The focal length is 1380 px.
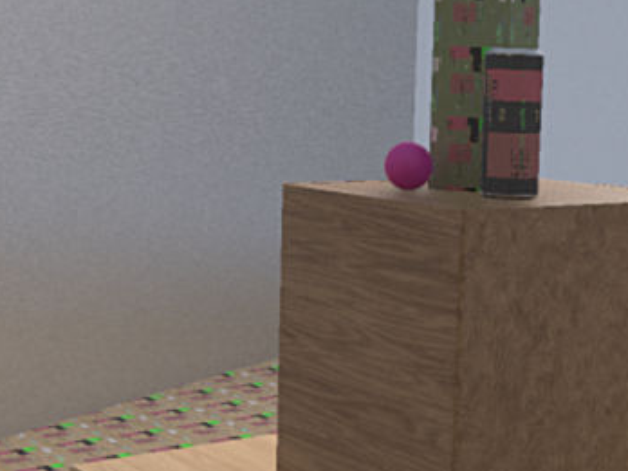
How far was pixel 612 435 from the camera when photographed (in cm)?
124.7

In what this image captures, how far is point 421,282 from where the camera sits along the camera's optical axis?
1162 mm

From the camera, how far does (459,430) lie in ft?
3.731

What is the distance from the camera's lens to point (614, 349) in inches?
48.63

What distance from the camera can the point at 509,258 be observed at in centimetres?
114.9

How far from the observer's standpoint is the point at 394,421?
120.2 centimetres

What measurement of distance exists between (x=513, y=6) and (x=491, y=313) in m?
0.302

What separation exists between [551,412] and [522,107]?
10.61 inches

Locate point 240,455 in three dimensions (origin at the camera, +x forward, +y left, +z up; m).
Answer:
(1.571, 0.081, -0.247)

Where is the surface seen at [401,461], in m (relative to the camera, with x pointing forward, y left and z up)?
(1.196, -0.076, -0.195)

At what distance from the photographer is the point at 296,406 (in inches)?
52.25

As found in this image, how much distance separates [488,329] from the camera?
1.143 meters

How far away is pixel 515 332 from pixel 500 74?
0.228 meters
